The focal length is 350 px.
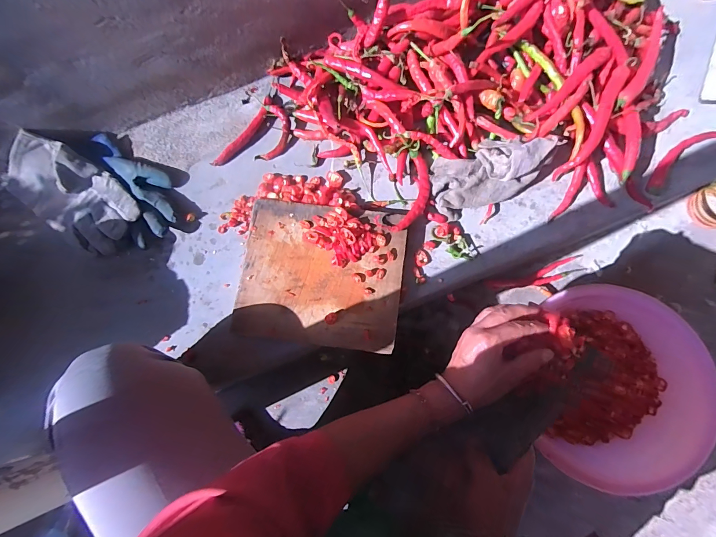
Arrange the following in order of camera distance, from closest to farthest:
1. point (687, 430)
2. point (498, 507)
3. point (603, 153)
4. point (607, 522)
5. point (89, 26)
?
point (498, 507) < point (89, 26) < point (603, 153) < point (687, 430) < point (607, 522)

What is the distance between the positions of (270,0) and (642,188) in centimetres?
63.4

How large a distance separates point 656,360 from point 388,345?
0.551 meters

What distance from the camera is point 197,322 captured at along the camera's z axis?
54.9 centimetres

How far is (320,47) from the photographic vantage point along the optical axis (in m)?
0.617

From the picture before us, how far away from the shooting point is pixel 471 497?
1.205ft

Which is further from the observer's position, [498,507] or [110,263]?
[110,263]

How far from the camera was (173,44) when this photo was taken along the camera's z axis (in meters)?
0.525

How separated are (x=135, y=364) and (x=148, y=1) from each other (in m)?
0.464

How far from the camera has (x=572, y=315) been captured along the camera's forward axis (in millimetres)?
693

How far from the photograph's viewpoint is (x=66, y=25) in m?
0.460

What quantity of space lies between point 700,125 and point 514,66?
1.039 feet

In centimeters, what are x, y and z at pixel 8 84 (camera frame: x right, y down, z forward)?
(-49.9, -26.2, 50.2)

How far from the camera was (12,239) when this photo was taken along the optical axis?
0.589 meters

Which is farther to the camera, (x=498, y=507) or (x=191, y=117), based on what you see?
(x=191, y=117)

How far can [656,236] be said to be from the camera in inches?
30.61

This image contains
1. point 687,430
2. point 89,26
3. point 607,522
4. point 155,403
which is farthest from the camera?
point 607,522

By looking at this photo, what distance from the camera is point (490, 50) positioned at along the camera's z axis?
553 millimetres

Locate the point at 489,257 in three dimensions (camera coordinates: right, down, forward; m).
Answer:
(0.205, -0.018, 0.546)

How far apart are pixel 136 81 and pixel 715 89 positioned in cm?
91.5

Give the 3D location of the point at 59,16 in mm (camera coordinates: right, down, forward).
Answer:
(-379, -320, 447)

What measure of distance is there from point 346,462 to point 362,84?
0.551 meters

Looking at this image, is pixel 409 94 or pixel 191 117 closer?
pixel 409 94
